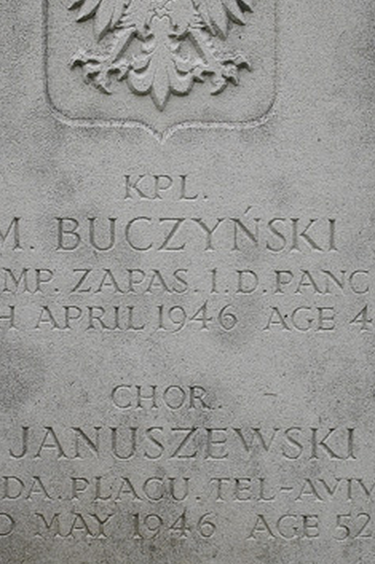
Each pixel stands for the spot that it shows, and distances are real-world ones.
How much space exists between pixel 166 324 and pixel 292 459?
408 millimetres

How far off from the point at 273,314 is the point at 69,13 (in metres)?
0.78

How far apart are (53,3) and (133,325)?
2.33 ft

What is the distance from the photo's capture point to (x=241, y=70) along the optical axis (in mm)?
2497

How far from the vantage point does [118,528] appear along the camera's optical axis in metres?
2.64

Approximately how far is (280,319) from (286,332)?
3 cm

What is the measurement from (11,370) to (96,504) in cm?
35

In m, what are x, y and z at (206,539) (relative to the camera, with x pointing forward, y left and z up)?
(2.65, -0.04, -0.57)

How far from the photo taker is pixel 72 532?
8.66 ft

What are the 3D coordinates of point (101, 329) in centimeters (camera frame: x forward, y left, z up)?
(257, 19, -10)

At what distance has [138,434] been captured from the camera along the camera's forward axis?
2.61 metres

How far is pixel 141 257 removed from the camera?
2548 millimetres

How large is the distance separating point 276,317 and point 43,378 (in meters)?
0.52

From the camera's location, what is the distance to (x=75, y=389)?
2.58m

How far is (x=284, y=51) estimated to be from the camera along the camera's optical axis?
2475mm

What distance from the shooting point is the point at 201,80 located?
2.50 metres

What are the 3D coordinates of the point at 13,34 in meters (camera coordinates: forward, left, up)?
(2.44, 0.36, 0.52)

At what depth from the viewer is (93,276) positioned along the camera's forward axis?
2.55 meters
